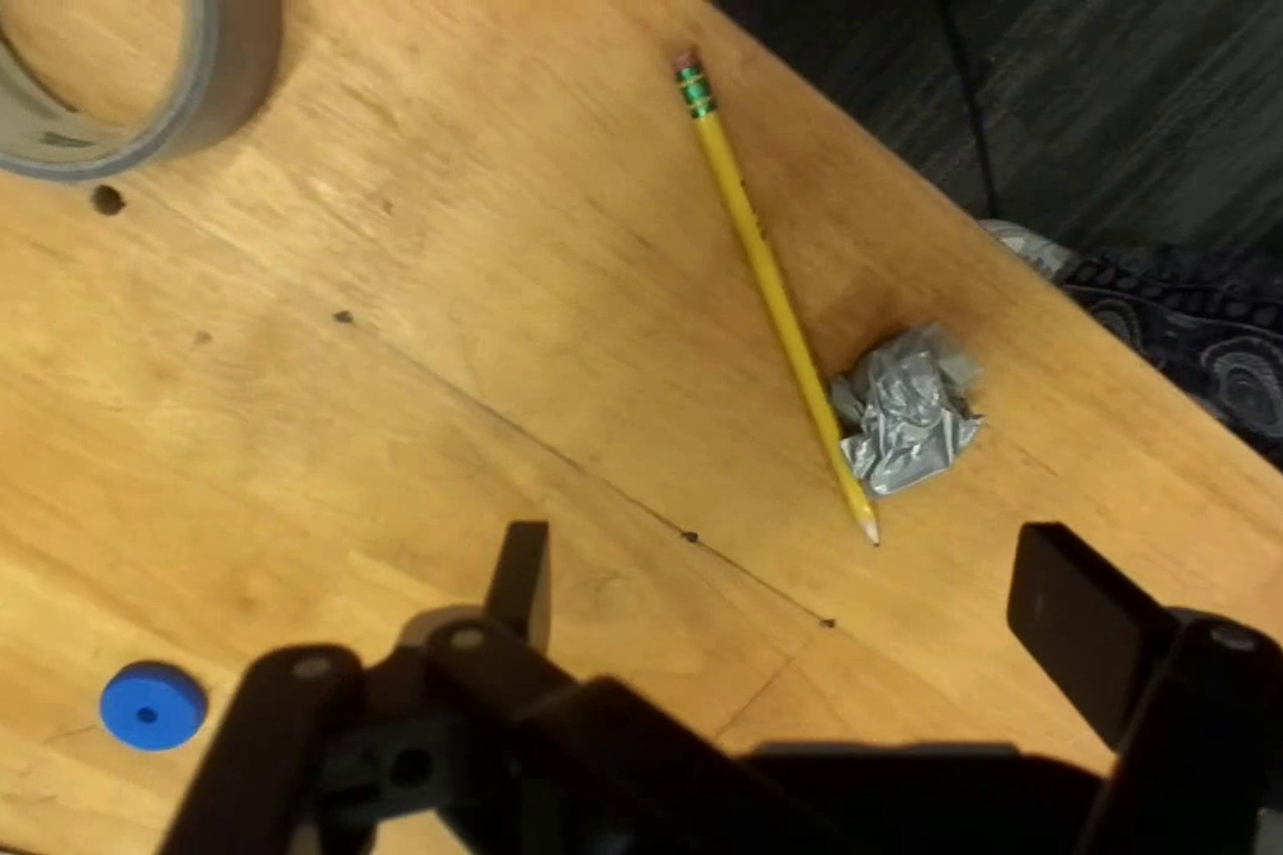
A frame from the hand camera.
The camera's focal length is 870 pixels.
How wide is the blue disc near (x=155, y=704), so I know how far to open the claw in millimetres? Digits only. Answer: 38
